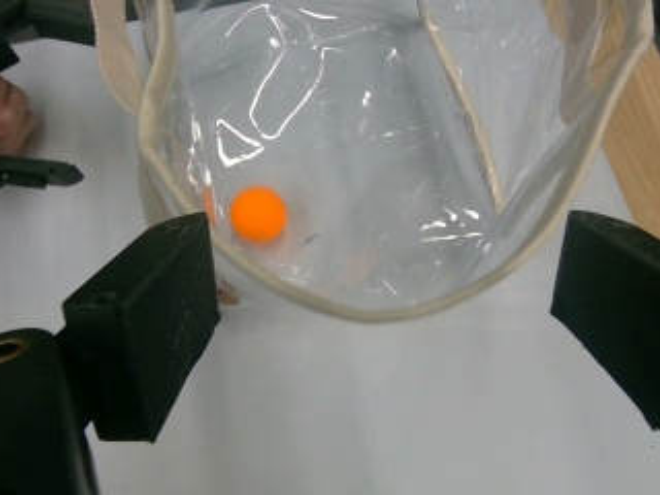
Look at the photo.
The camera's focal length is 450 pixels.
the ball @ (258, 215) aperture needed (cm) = 4
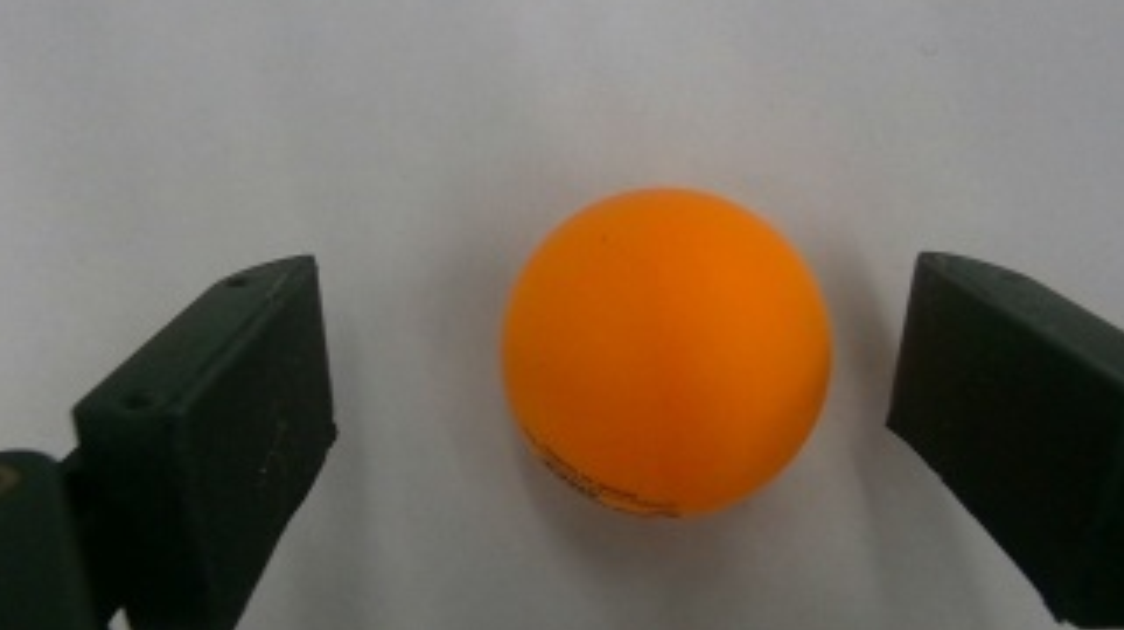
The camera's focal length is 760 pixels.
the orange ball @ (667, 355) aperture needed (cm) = 4
